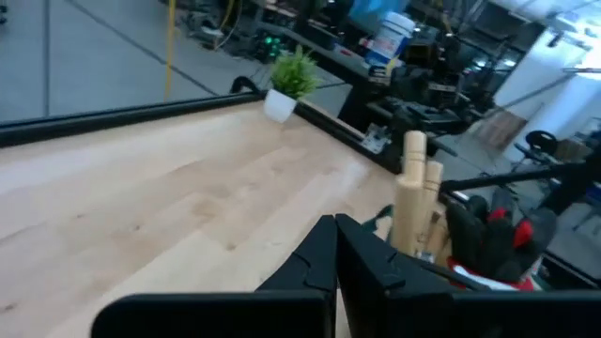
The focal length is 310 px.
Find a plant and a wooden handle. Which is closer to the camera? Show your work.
Plant: at (295, 81), depth ≈ 66.9 cm
Wooden handle: at (408, 212), depth ≈ 20.3 cm
Compare the depths: 20.3 < 66.9
Closer to the camera: wooden handle
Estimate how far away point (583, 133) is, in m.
4.50
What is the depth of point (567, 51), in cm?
447.4
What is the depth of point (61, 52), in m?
2.36
